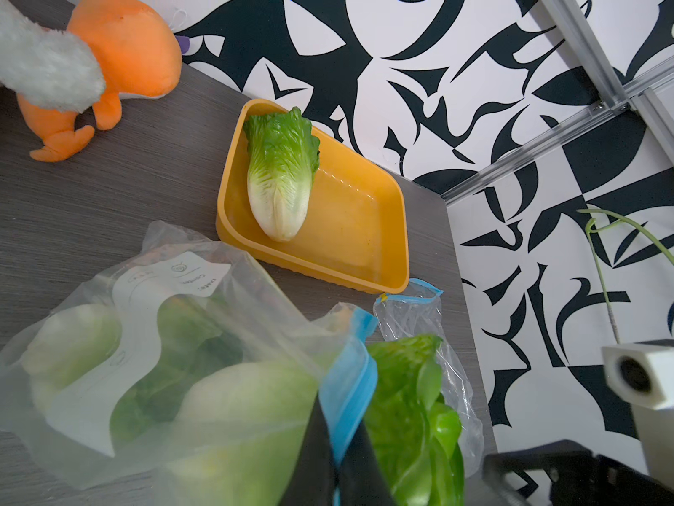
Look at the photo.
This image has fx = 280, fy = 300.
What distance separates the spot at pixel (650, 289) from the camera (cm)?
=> 52.6cm
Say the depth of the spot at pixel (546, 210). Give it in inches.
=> 26.8in
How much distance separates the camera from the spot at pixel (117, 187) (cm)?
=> 34.3cm
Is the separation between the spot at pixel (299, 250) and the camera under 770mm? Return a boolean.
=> true
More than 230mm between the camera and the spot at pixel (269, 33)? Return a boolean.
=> true
